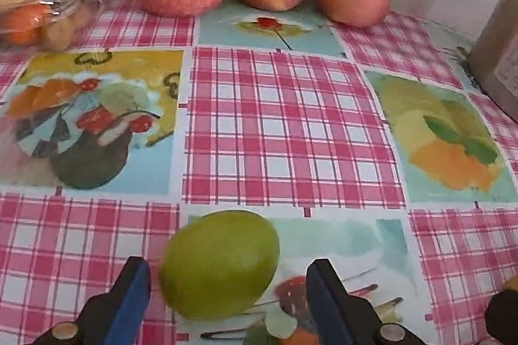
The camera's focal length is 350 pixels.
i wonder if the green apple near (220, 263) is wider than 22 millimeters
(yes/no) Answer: yes
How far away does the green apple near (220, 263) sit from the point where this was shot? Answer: 11.6 centimeters.
